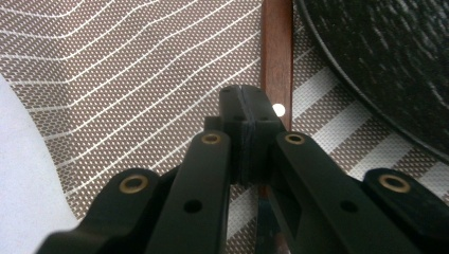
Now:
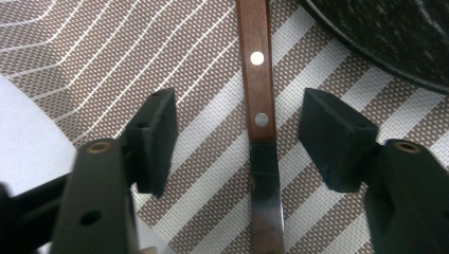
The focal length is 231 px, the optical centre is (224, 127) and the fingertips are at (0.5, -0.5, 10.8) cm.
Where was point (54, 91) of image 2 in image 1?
[54, 108]
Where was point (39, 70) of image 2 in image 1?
[45, 83]
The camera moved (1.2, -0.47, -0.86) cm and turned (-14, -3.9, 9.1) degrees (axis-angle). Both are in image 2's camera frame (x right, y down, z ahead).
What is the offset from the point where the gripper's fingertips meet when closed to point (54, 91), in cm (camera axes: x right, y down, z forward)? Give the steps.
In image 1: (54, 108)
Lens distortion: small
Corrected for the turn = (54, 108) rotated by (14, 3.9, -9.1) degrees = (66, 78)
Parallax in y = 78 - 91 = -13 px
Pixels from centre = 78 - 127 = -49 px
Depth = (focal length * move down - pixels from centre * move ahead) / parallax = (231 * (-0.47) - (-49) * (-0.86)) / (-13) = (-108.57 - 42.14) / (-13) = -150.71 / (-13) = 11.6 cm
Right of the camera: about -8.7 cm
Down from the camera: about -1.8 cm
From the fingertips = (right, down, depth) - fingertips = (-8.7, -1.8, 11.6) - (0.5, -0.5, 10.8) = (-9.2, -1.3, 0.8) cm
Would closing now pinch that exact spot? no
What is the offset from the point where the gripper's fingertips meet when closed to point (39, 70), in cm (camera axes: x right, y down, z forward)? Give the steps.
In image 1: (45, 83)
Lens distortion: small
Corrected for the turn = (45, 83) rotated by (14, 3.9, -9.1) degrees = (50, 54)
Parallax in y = 54 - 70 = -16 px
Pixels from centre = 54 - 127 = -73 px
Depth = (focal length * move down - pixels from centre * move ahead) / parallax = (231 * (-0.47) - (-73) * (-0.86)) / (-16) = (-108.57 - 62.78) / (-16) = -171.35 / (-16) = 10.7 cm
Right of the camera: about -8.7 cm
Down from the camera: about -2.7 cm
From the fingertips = (right, down, depth) - fingertips = (-8.7, -2.7, 10.7) - (0.5, -0.5, 10.8) = (-9.2, -2.2, -0.1) cm
Would closing now pinch that exact spot? no
